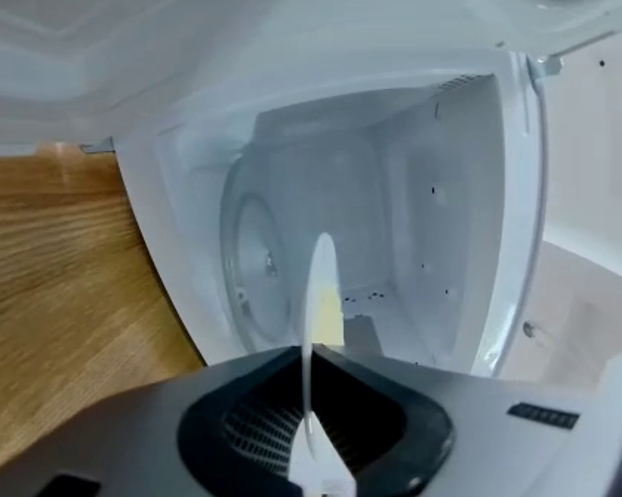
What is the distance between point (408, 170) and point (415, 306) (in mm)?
198

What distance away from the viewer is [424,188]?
0.23 m

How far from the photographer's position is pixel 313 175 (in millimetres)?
329

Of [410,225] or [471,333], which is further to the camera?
[410,225]

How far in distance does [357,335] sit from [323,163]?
26.2cm

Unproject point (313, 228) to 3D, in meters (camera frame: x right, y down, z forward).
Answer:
(0.004, -0.032, 0.362)

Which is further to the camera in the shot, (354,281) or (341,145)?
(354,281)

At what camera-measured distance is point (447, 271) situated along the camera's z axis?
0.21 m

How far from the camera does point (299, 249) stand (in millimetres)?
368

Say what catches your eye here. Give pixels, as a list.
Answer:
- plate (320,309)

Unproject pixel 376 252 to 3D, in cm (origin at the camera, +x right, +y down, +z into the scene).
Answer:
(11.5, 0.7, 38.5)

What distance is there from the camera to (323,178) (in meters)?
0.33

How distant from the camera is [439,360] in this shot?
9.72 inches

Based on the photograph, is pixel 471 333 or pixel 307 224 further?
pixel 307 224

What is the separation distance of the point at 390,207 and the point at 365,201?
0.04 meters

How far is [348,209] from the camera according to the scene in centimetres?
35.3

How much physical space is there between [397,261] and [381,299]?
0.07 m

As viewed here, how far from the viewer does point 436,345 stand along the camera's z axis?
255 mm
